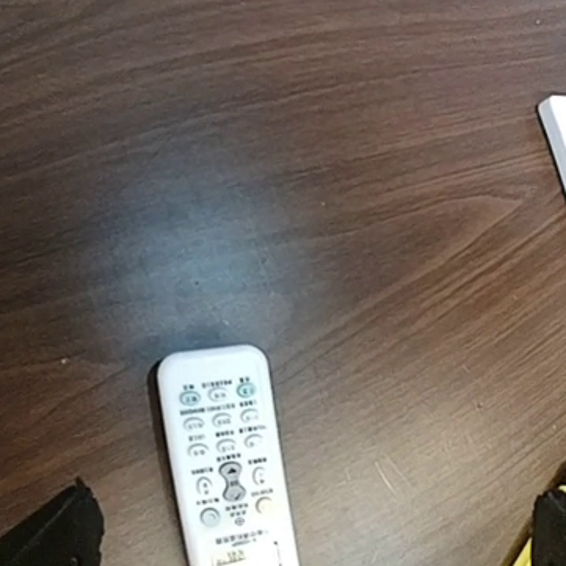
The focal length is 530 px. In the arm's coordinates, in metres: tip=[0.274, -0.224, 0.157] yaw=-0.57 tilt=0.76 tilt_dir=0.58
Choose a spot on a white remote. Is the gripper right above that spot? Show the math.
White remote: at (218, 405)
Spot straight below the gripper: (202, 450)
Gap right in the image ≈ 0.007 m
Gap up in the image ≈ 0.020 m
Image right, in the arm's axes = (cos(yaw), sin(yaw)) = (cos(-0.57), sin(-0.57)) = (0.842, -0.540)
Image up, in the arm's axes = (-sin(yaw), cos(yaw)) = (0.540, 0.842)
Move = gap right × image right + gap up × image up = 0.007 × (0.842, -0.540) + 0.020 × (0.540, 0.842) = (0.017, 0.013) m
Goal = tip + move = (0.274, -0.224) + (0.017, 0.013) = (0.291, -0.211) m
Length of the move = √(0.017² + 0.013²) = 0.021 m
Lined up (within 0.02 m)? 0.021 ≥ 0.02, so no
